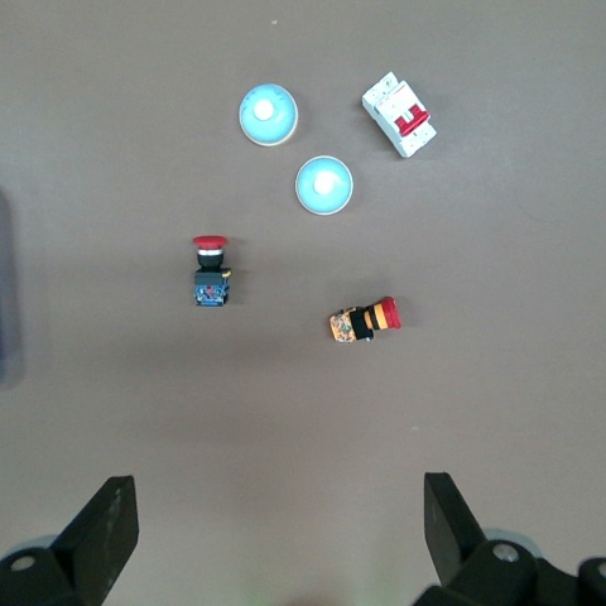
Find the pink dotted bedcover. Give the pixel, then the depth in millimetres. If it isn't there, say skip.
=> skip
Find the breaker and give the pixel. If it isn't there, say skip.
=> 399,116
